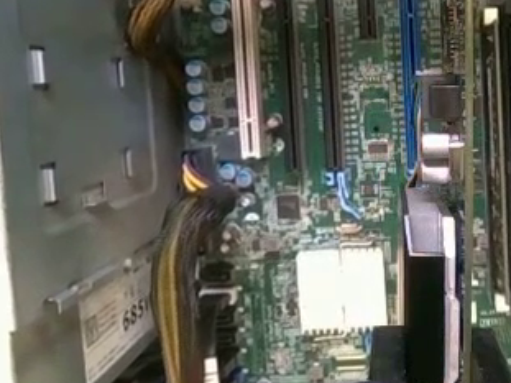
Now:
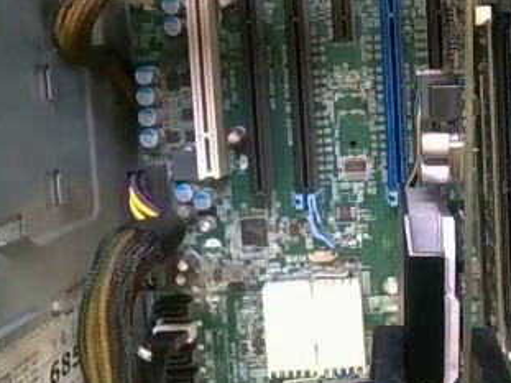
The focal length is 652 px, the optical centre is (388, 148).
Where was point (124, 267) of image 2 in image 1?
[189, 227]
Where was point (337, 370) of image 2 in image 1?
[362, 329]
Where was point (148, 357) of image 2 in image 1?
[198, 314]
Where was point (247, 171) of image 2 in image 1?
[283, 153]
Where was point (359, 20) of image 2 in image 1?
[381, 20]
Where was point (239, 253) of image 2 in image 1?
[275, 226]
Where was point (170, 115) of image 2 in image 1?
[215, 104]
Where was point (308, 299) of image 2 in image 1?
[336, 267]
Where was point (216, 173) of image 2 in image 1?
[257, 153]
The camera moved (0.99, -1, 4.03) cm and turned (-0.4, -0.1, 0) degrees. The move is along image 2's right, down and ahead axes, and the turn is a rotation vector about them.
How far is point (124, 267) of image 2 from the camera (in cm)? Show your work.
In image 1: (189, 227)
Lens distortion: small
Without the rotation = (189, 227) rotated by (0.4, 0.1, 0) degrees = (190, 222)
Parallax in x = 190 - 124 = 66 px
Pixels from centre = 190 - 388 = -198 px
Depth = (focal length × move right - pixels from centre × move ahead) / parallax = (652 × 0.99 - (-198) × 4.03) / 66 = (645.48 - (-797.94)) / 66 = 1443.42 / 66 = 21.9 cm
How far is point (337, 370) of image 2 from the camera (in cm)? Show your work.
In image 1: (362, 329)
Lens distortion: small
Without the rotation = (362, 329) rotated by (0.4, 0.1, 0) degrees = (363, 324)
Parallax in y = 324 - 370 = -46 px
Pixels from centre = 324 - 148 = 176 px
Depth = (focal length × move down - pixels from centre × move ahead) / parallax = (652 × (-1) - 176 × 4.03) / (-46) = (-652 - 709.28) / (-46) = -1361.28 / (-46) = 29.6 cm
